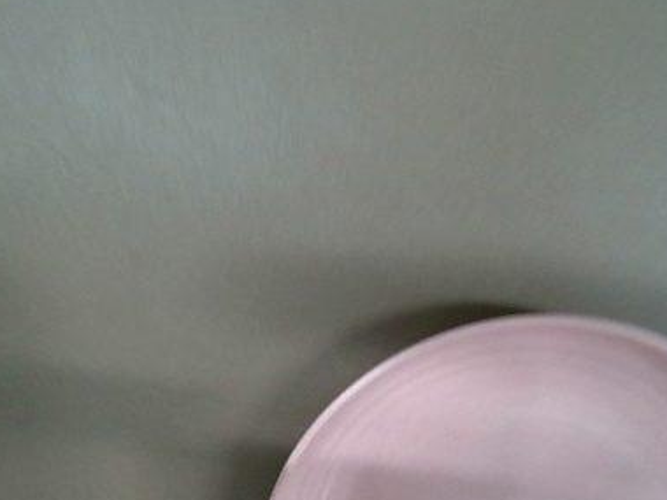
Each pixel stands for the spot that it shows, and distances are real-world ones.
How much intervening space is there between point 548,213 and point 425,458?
0.101m

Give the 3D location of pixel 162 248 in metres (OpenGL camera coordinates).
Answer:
(-0.062, 0.000, -0.249)

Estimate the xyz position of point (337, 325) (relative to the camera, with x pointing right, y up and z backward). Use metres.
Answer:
(0.002, -0.028, -0.250)

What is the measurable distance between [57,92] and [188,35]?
0.051 m

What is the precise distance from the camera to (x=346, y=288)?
0.249 metres

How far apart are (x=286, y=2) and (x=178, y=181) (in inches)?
2.84

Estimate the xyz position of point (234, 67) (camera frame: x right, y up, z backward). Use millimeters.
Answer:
(-35, 63, -244)

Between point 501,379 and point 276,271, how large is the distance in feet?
0.301

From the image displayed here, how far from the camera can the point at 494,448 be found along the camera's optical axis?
0.251 meters

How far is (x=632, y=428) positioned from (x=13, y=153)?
9.79 inches

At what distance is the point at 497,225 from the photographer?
247 millimetres

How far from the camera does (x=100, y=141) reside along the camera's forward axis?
24.6cm

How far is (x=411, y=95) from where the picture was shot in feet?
0.801

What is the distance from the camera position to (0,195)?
248 millimetres

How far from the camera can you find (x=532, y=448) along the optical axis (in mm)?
251

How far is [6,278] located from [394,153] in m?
0.149

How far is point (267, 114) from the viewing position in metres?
0.245

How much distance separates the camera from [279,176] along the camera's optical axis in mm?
246
